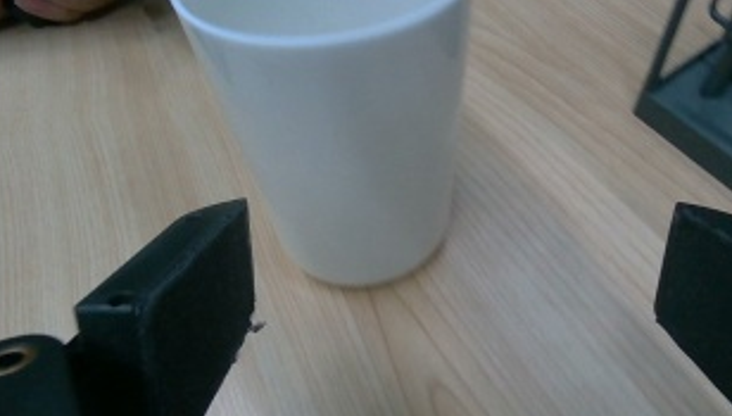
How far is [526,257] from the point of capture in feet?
0.605

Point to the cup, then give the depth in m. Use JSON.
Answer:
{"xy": [333, 89], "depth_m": 0.112}

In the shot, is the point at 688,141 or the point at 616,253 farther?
the point at 688,141

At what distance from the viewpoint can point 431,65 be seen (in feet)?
0.383

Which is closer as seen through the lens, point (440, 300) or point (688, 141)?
point (440, 300)

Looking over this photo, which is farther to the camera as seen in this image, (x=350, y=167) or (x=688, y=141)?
(x=688, y=141)

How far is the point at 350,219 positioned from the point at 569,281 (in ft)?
0.273

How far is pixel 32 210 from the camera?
0.731 feet

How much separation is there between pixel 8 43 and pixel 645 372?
0.360m

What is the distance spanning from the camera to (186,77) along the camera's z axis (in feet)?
0.896

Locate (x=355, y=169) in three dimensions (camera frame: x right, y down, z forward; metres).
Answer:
(-0.002, -0.010, 0.134)

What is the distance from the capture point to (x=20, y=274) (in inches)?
7.94

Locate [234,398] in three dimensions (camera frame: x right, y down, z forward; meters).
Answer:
(-0.041, 0.059, 0.163)

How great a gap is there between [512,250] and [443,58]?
0.303 feet

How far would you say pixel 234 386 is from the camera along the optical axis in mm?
166

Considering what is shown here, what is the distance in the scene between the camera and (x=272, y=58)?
4.20 inches

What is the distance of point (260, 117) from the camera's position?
0.123 m

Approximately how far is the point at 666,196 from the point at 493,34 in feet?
0.425
